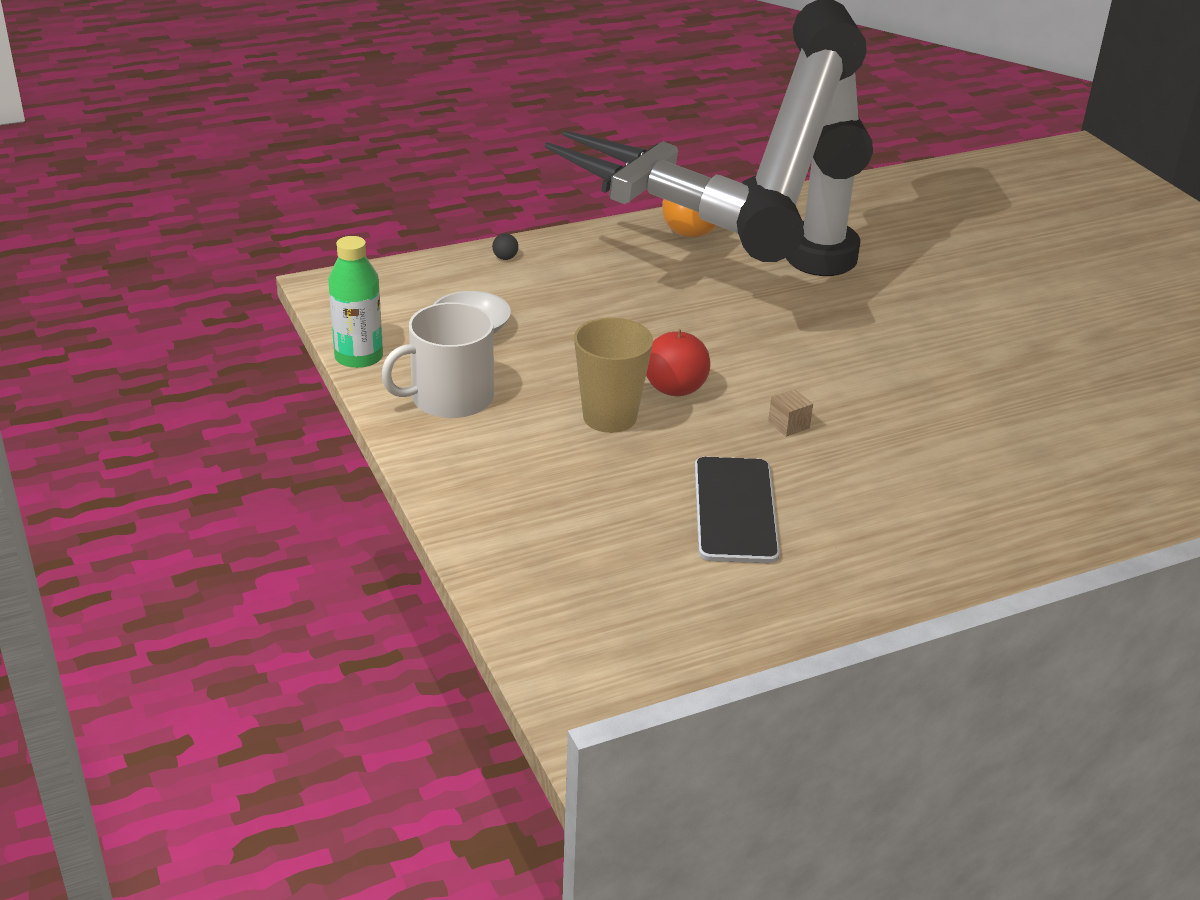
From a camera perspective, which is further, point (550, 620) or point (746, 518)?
point (746, 518)

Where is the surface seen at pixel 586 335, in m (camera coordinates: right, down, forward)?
(-0.014, -0.118, 1.584)

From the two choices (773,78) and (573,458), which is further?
(773,78)

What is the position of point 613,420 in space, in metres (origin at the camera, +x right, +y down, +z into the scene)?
(0.014, -0.030, 1.582)

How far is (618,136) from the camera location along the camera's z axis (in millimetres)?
3790

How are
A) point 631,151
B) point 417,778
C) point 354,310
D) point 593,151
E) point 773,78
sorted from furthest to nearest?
point 773,78 > point 593,151 > point 417,778 > point 631,151 > point 354,310

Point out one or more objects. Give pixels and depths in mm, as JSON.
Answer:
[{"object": "mug", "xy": [447, 367], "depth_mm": 1568}, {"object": "phone", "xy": [735, 510], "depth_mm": 1482}]

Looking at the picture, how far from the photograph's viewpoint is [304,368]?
114.54 inches

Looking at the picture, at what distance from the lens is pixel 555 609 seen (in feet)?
4.501

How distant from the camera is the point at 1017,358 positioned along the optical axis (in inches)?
68.39

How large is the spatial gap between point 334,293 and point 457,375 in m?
0.171

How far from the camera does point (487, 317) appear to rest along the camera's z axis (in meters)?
1.604

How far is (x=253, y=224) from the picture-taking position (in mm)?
3361

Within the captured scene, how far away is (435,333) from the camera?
163.7 centimetres

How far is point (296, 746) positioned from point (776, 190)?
104.6 cm

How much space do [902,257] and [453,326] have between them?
61.4 centimetres

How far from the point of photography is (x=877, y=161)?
3724mm

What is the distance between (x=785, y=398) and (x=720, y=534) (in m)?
0.215
